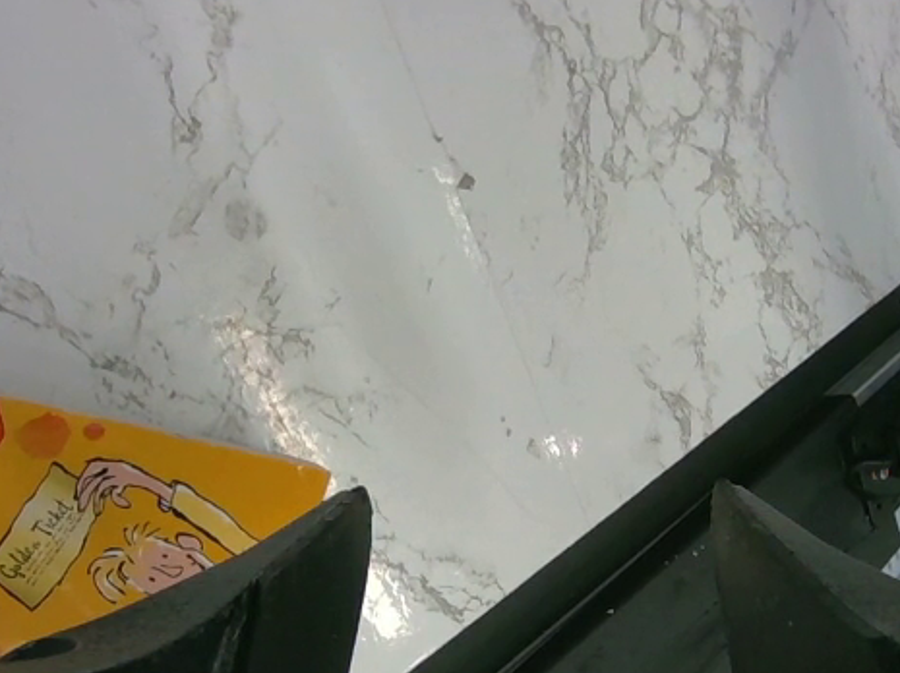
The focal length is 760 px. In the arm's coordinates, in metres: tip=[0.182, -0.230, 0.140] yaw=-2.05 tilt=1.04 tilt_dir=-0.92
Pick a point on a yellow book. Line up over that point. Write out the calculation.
Yellow book: pixel (57, 515)
Going straight down, the gripper lands at: (310, 471)
Gap right in the picture ≈ -0.074 m
Gap up in the picture ≈ -0.007 m
Picture right, in the arm's axes = (cos(yaw), sin(yaw)) = (cos(-2.05), sin(-2.05)) = (-0.461, -0.887)
Picture up, in the arm's axes = (-sin(yaw), cos(yaw)) = (0.887, -0.461)
Move = gap right · picture right + gap up · picture up = -0.074 · (-0.461, -0.887) + (-0.007) · (0.887, -0.461) = (0.028, 0.069) m
Goal = tip + move = (0.182, -0.230) + (0.028, 0.069) = (0.210, -0.161) m
Length of the move = √(0.028² + 0.069²) = 0.074 m
Already lined up (within 0.02 m)? 0.074 ≥ 0.02, so no
